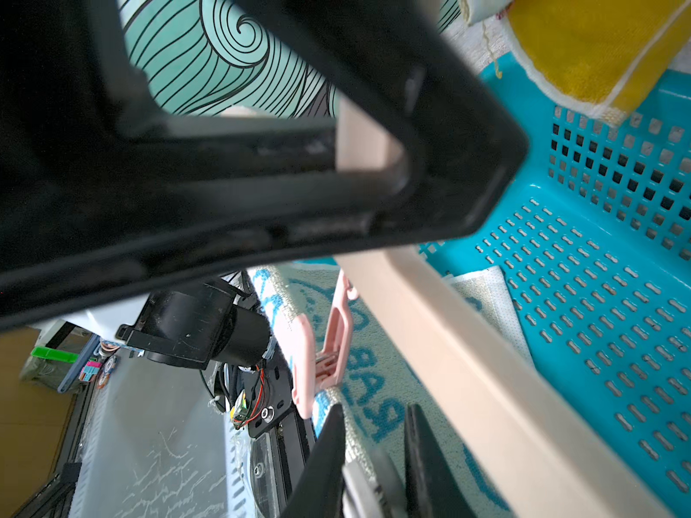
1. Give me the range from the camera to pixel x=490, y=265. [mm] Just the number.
259
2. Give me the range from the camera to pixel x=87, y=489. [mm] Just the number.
517
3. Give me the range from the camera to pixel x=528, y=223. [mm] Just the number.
255
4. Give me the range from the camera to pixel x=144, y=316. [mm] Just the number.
284
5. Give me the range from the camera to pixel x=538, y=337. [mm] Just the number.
213
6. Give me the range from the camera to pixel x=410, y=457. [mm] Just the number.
67
